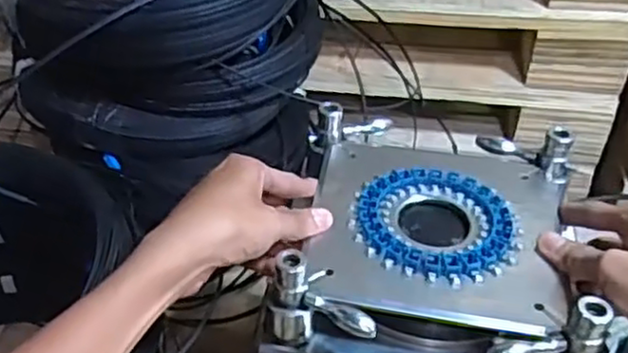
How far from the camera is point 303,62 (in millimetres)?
758

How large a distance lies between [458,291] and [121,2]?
0.39 metres

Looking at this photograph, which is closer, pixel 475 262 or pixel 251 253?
pixel 251 253

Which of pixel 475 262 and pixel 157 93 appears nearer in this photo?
pixel 475 262

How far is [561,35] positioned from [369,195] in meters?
0.57

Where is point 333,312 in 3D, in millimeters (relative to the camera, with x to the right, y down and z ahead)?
(10, 85, 444)

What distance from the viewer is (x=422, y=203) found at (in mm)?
528

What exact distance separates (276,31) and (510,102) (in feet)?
1.31

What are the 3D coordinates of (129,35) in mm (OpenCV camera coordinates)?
(-176, -134, 642)

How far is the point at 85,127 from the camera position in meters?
0.71

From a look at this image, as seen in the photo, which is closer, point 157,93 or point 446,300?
point 446,300

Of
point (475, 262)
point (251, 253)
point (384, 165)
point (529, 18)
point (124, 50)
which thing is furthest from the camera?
point (529, 18)

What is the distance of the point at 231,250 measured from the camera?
16.43 inches

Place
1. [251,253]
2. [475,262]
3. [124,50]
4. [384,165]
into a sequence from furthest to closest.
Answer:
[124,50] > [384,165] > [475,262] > [251,253]

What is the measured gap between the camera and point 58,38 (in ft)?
2.05

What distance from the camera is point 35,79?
0.66 meters

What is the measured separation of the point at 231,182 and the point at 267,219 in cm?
3.4

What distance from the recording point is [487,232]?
50.4cm

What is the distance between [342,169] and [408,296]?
136 millimetres

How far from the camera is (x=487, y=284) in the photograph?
47.0 cm

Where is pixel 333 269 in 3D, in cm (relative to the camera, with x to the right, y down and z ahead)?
(1.2, 6.2, 47.2)

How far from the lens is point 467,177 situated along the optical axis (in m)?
0.55

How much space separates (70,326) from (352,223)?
0.751 ft
